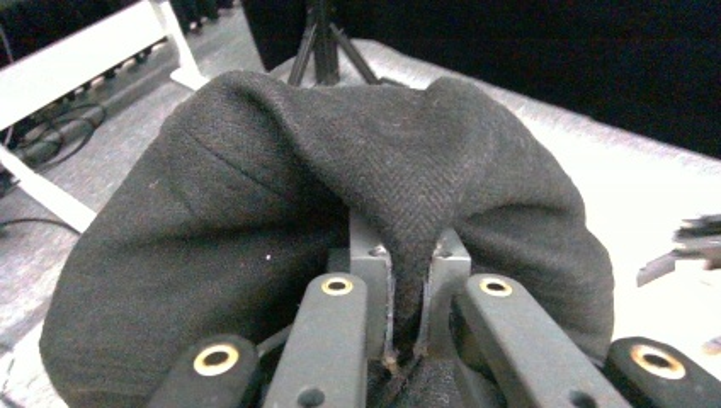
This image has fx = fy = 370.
<question>is point [85, 21] behind point [550, 133] depth-wise
A) No
B) Yes</question>
<answer>B</answer>
<question>How much distance separates the camera from point [715, 174]?
A) 2.02 meters
B) 0.65 meters
C) 1.14 meters</question>
<answer>C</answer>
<question>Does point [11, 296] lie farther from the camera than point [193, 31]?
A) Yes
B) No</question>
<answer>B</answer>
<question>What distance separates point [0, 254] from the camera?
A) 1.21 meters
B) 0.76 meters</question>
<answer>A</answer>
<question>What's the depth of point [560, 55] in this frame?
A) 0.79 meters
B) 0.33 meters
C) 0.51 meters
D) 1.22 meters</question>
<answer>D</answer>
